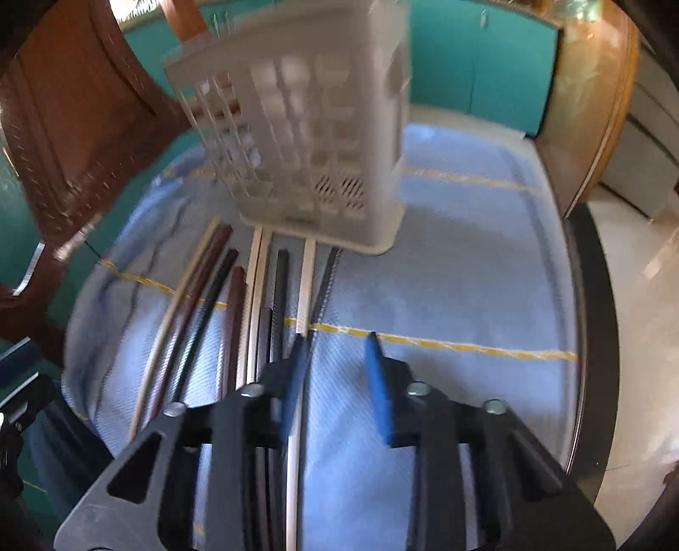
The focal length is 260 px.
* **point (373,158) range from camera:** 10.1 centimeters.
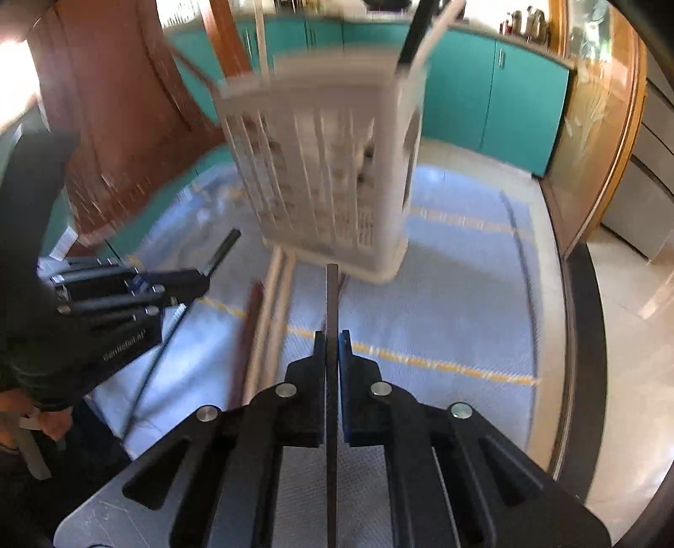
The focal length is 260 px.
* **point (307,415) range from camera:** 7.0 centimeters.
